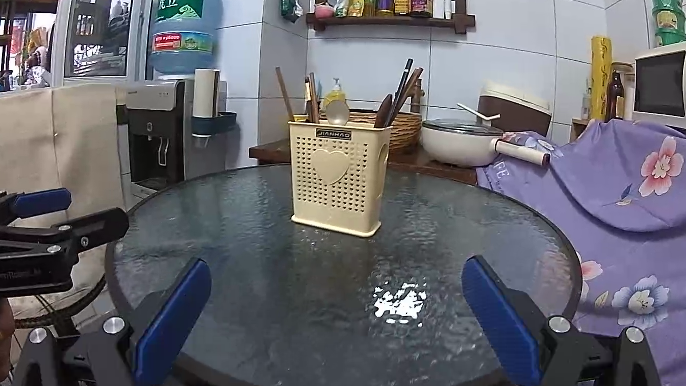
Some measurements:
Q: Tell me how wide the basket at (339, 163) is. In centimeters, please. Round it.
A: Something like 14 centimeters.
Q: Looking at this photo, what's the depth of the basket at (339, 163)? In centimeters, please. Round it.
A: 44 centimeters, roughly.
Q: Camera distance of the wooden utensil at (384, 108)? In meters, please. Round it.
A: 0.41 meters or so.
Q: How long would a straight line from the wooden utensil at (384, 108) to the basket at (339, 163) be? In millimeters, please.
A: They're about 99 millimeters apart.
